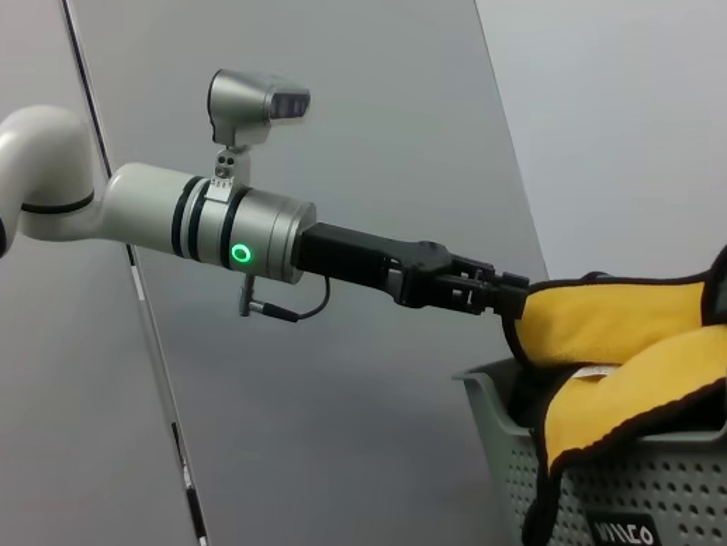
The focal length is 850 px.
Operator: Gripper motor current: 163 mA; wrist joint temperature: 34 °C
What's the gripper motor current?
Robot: 163 mA
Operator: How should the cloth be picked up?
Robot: Pinch an edge and lift slowly.
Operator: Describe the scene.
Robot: A white and silver robot arm with a black gripper and a mounted camera reaches in from the left. Its gripper is at the edge of a yellow cloth with black trim, which hangs over the rim of a perforated basket. Plain, pale panels stand behind them.
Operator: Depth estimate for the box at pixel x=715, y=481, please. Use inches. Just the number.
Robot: 15.6
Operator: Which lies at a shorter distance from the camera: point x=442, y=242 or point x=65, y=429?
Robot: point x=65, y=429
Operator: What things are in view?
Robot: Robot arm, gripper, camera, cable, cloth, basket, wall panels.
